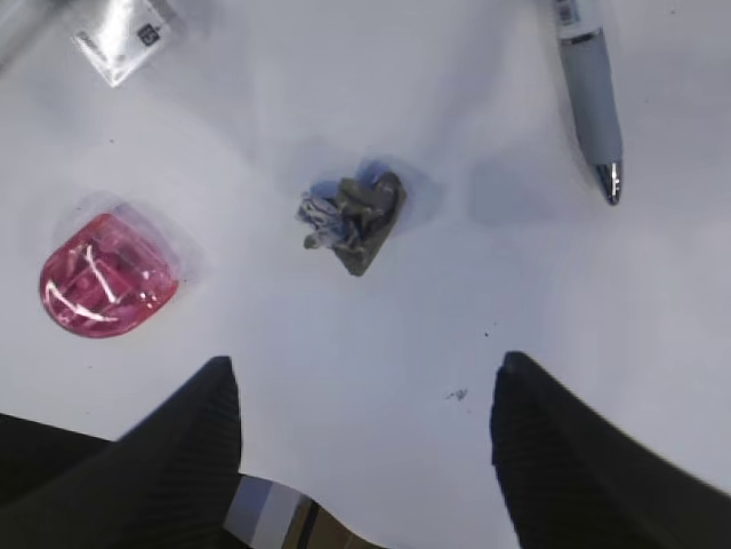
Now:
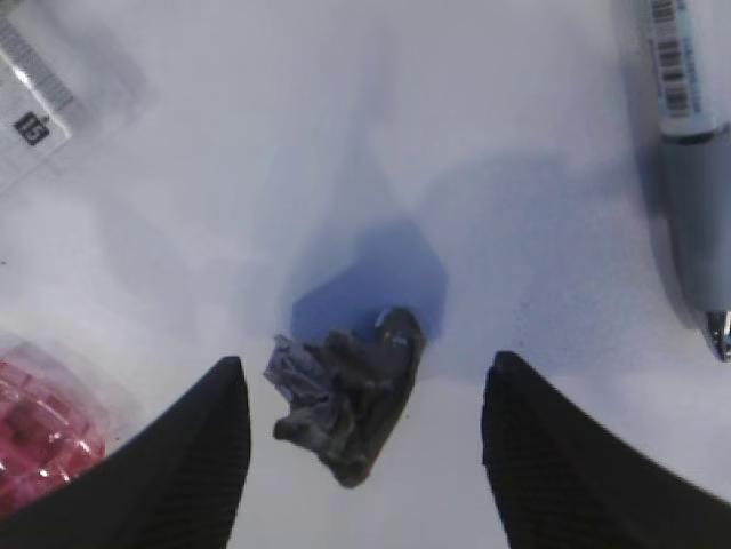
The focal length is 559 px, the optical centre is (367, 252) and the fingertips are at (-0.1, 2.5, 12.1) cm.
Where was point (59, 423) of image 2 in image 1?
[150, 260]
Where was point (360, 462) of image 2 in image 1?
[361, 253]
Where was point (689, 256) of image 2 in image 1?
[581, 125]
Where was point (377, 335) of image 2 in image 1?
[373, 186]
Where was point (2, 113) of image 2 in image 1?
[127, 23]
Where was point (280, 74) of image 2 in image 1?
out of view
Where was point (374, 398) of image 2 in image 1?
[370, 219]
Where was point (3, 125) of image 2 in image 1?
[128, 30]
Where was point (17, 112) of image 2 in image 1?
[140, 24]
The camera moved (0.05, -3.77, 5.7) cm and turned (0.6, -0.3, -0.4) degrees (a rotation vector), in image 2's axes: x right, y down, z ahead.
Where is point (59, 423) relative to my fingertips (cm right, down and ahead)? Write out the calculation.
In image 1: (150, 260)
Lens distortion: small
Without the rotation = (150, 260) rotated by (-0.6, 0.3, 0.4) degrees = (153, 264)
Parallax in y = 264 - 423 = -159 px
Pixels from centre = 264 - 252 = 12 px
Depth = (focal length * move down - pixels from centre * move ahead) / parallax = (559 * (-3.77) - 12 * 5.7) / (-159) = (-2107.43 - 68.4) / (-159) = -2175.83 / (-159) = 13.7 cm
Right of the camera = (x - centre x) * depth / focal length = (59 - 367) * 13.7 / 559 = -7.5 cm
Down from the camera = (y - centre y) * depth / focal length = (423 - 252) * 13.7 / 559 = 4.2 cm
Offset = (right, down, depth) - fingertips = (-7.5, 4.2, 13.7) - (-0.1, 2.5, 12.1) = (-7.4, 1.7, 1.6) cm
Would the fingertips close on that exact spot? no
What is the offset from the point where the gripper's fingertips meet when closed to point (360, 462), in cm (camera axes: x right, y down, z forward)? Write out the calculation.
In image 1: (361, 253)
Lens distortion: small
Without the rotation = (361, 253) rotated by (-0.6, 0.3, 0.4) degrees = (364, 259)
Parallax in y = 259 - 462 = -203 px
Pixels from centre = 259 - 252 = 7 px
Depth = (focal length * move down - pixels from centre * move ahead) / parallax = (559 * (-3.77) - 7 * 5.7) / (-203) = (-2107.43 - 39.9) / (-203) = -2147.33 / (-203) = 10.6 cm
Right of the camera = (x - centre x) * depth / focal length = (360 - 367) * 10.6 / 559 = -0.1 cm
Down from the camera = (y - centre y) * depth / focal length = (462 - 252) * 10.6 / 559 = 4.0 cm
Offset = (right, down, depth) - fingertips = (-0.1, 4.0, 10.6) - (-0.1, 2.5, 12.1) = (0.0, 1.5, -1.5) cm
Would the fingertips close on that exact spot? yes
